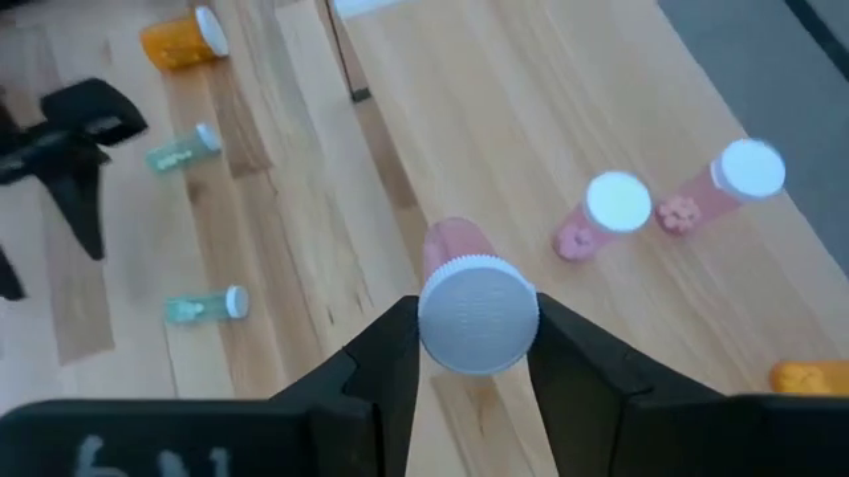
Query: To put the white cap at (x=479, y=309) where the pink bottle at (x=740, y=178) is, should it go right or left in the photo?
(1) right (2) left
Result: (1)
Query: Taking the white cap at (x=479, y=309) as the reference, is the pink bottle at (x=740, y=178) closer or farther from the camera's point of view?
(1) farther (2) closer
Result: (1)
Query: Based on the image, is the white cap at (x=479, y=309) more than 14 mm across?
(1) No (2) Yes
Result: (2)
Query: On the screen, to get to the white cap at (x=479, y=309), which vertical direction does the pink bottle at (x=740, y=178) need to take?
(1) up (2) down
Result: (2)
